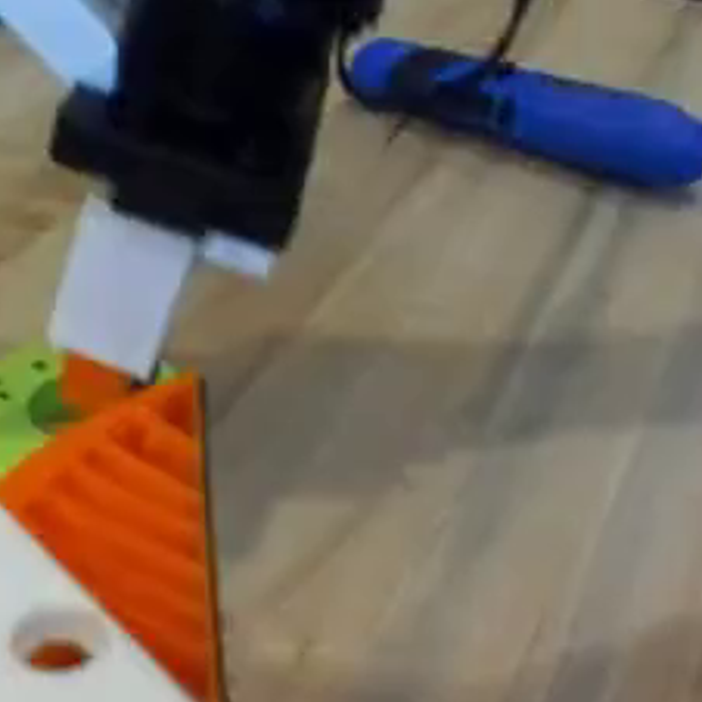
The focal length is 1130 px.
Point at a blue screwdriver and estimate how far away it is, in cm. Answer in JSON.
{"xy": [610, 132], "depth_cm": 59.2}
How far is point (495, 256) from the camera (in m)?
0.549
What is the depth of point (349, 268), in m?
0.535
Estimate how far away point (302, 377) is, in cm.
46.6
